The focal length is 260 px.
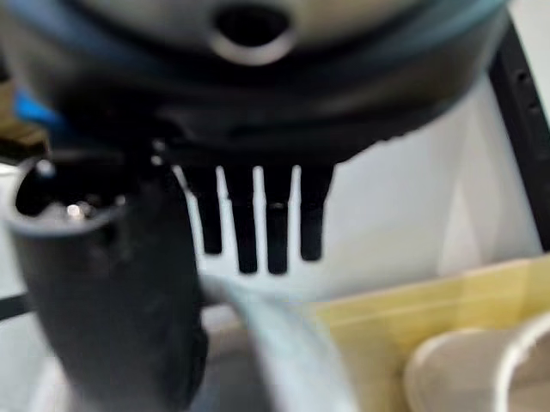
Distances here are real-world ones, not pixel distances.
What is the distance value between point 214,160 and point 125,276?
0.034 meters

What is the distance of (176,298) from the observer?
0.074 meters

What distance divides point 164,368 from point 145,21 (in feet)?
0.265

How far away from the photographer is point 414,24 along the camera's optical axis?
0.132 ft

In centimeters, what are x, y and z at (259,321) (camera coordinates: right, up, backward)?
(-0.5, -4.4, -10.8)

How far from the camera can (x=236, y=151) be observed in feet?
0.203

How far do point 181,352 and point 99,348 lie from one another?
0.023m

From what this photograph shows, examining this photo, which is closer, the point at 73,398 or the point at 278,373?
the point at 73,398

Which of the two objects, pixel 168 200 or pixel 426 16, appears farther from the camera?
pixel 168 200

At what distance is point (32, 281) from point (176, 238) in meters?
0.031

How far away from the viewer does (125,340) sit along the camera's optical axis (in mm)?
64

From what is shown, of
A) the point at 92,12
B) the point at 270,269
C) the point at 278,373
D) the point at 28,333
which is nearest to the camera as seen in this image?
the point at 92,12

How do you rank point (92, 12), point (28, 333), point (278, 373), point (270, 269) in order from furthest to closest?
1. point (28, 333)
2. point (270, 269)
3. point (278, 373)
4. point (92, 12)

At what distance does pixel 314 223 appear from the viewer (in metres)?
0.129

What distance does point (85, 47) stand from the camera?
3.9 cm

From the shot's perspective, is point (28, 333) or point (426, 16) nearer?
point (426, 16)

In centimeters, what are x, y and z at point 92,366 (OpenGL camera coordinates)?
(-4.6, -3.9, -6.6)

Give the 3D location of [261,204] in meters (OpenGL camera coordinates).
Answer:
(-0.009, 0.008, -0.205)

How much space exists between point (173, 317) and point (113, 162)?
0.044m

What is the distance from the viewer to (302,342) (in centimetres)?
11.6

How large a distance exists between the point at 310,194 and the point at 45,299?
9.3 centimetres

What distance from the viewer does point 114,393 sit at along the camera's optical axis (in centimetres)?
7.1

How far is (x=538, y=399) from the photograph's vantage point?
0.491ft
